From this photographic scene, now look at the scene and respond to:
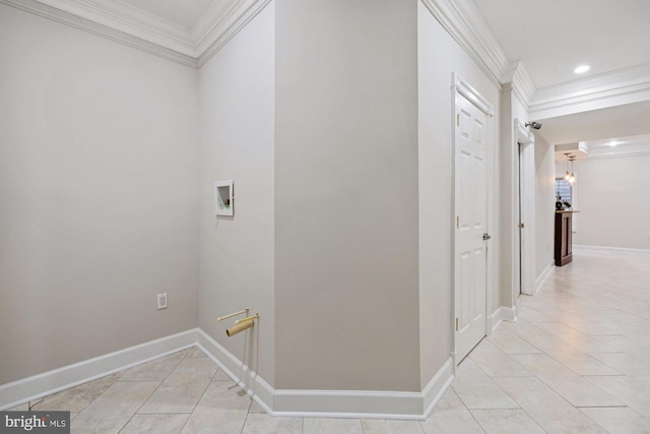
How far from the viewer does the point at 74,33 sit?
78.9 inches

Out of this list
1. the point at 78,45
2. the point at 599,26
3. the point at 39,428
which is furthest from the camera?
the point at 599,26

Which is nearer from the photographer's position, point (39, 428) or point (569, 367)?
point (39, 428)

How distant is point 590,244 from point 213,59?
10.2 metres

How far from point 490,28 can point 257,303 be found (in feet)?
9.56

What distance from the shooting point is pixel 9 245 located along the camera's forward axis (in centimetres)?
180

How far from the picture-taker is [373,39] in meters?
1.63

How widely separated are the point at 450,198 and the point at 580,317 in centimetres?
255

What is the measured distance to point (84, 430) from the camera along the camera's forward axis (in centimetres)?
157

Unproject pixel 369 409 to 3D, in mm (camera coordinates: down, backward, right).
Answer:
(1114, -1651, 256)

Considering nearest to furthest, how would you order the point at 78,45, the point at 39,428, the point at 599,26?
the point at 39,428, the point at 78,45, the point at 599,26

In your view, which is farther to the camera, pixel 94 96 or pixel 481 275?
pixel 481 275

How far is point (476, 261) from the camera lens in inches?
99.2

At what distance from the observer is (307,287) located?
1689 millimetres

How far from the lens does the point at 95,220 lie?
6.92 ft

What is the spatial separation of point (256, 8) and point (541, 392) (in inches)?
123

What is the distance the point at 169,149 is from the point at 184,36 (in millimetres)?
979

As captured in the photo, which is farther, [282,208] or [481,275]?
[481,275]

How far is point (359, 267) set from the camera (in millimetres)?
1657

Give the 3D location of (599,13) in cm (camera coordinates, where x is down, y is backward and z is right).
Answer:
(-162, -228, 220)

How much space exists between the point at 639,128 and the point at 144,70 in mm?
6440

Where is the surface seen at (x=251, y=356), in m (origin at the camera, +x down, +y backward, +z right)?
(0.93, -1.90, -0.49)

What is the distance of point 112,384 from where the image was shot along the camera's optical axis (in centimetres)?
199
